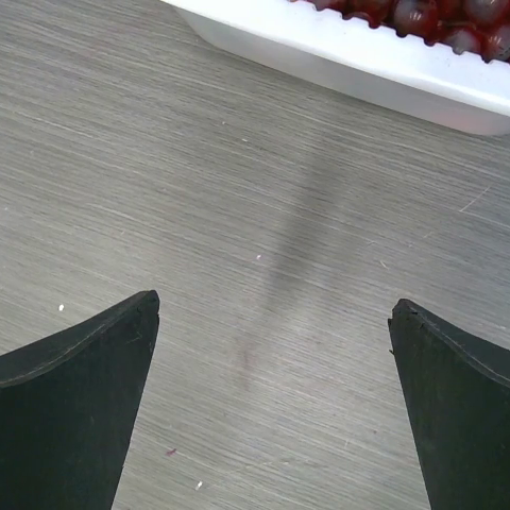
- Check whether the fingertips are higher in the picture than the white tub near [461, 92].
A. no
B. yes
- A
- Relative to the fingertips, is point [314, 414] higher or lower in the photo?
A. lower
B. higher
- A
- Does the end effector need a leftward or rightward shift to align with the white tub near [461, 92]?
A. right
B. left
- A
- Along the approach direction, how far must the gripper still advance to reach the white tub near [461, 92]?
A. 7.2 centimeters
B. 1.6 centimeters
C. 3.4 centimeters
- A
